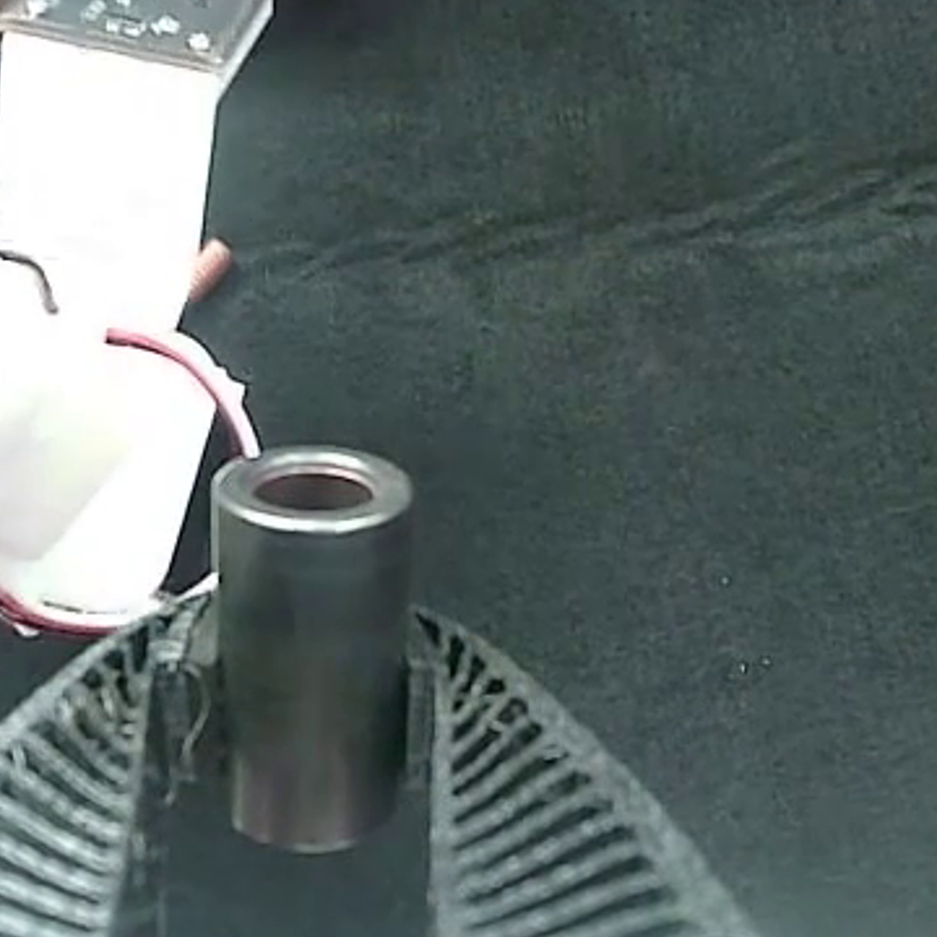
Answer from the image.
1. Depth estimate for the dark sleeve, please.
4.3 inches.
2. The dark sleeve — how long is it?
1.6 inches.
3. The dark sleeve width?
0.7 inches.
